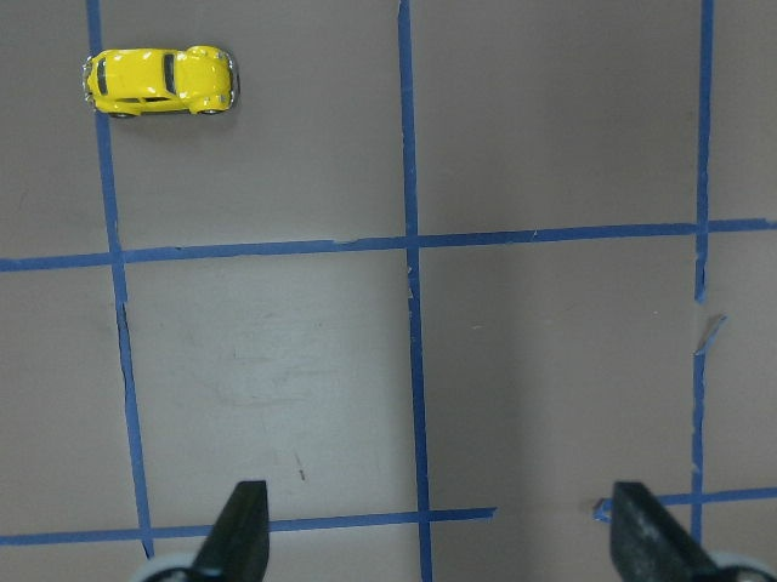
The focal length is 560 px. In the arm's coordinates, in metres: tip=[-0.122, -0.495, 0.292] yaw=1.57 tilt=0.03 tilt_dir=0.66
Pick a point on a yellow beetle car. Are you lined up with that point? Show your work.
Yellow beetle car: at (128, 81)
Where the gripper would land: (399, 315)
Error right in the picture ≈ -0.193 m
Error up in the picture ≈ 0.177 m
Picture right, in the arm's axes = (cos(yaw), sin(yaw)) = (cos(1.57), sin(1.57)) = (0.001, 1.000)
Picture up, in the arm's axes = (-sin(yaw), cos(yaw)) = (-1.000, 0.001)
Move = error right · picture right + error up · picture up = -0.193 · (0.001, 1.000) + 0.177 · (-1.000, 0.001) = (-0.177, -0.193) m
Goal = tip + move = (-0.122, -0.495) + (-0.177, -0.193) = (-0.299, -0.688) m
Length of the move = √((-0.177)² + (-0.193)²) = 0.262 m
Lined up (within 0.02 m)? 0.262 ≥ 0.02, so no
